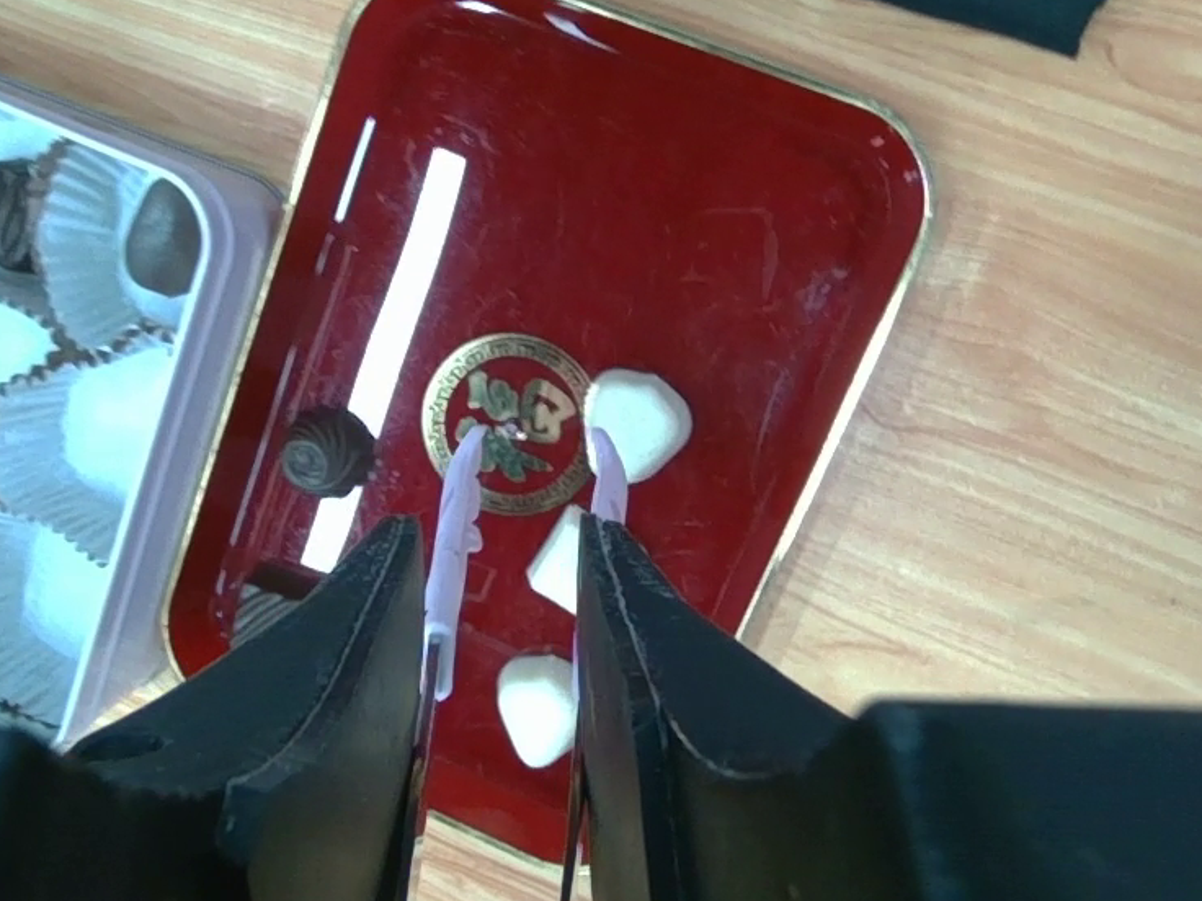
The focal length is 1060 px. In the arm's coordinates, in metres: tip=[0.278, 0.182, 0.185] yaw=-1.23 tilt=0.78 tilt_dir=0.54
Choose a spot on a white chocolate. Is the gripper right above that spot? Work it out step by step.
White chocolate: at (639, 421)
Going straight down, the gripper lands at: (603, 409)
Offset right in the image ≈ 0.010 m
Offset up in the image ≈ -0.004 m
Image right, in the arm's axes = (cos(yaw), sin(yaw)) = (cos(-1.23), sin(-1.23)) = (0.334, -0.942)
Image up, in the arm's axes = (-sin(yaw), cos(yaw)) = (0.942, 0.334)
Move = offset right × image right + offset up × image up = 0.010 × (0.334, -0.942) + (-0.004) × (0.942, 0.334) = (0.000, -0.011) m
New position = tip + move = (0.278, 0.182) + (0.000, -0.011) = (0.278, 0.171) m
Distance to move = √(0.000² + (-0.011)²) = 0.011 m
Lined up (within 0.02 m)? 0.011 < 0.02, so yes
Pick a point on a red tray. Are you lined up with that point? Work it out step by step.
Red tray: at (787, 149)
Going straight down, the gripper lands at: (603, 409)
Offset right in the image ≈ 0.050 m
Offset up in the image ≈ 0.072 m
Image right, in the arm's axes = (cos(yaw), sin(yaw)) = (cos(-1.23), sin(-1.23)) = (0.334, -0.942)
Image up, in the arm's axes = (-sin(yaw), cos(yaw)) = (0.942, 0.334)
Move = offset right × image right + offset up × image up = 0.050 × (0.334, -0.942) + 0.072 × (0.942, 0.334) = (0.085, -0.023) m
New position = tip + move = (0.278, 0.182) + (0.085, -0.023) = (0.363, 0.159) m
Distance to move = √(0.085² + (-0.023)²) = 0.088 m
Lined up (within 0.02 m)? 0.088 ≥ 0.02, so no
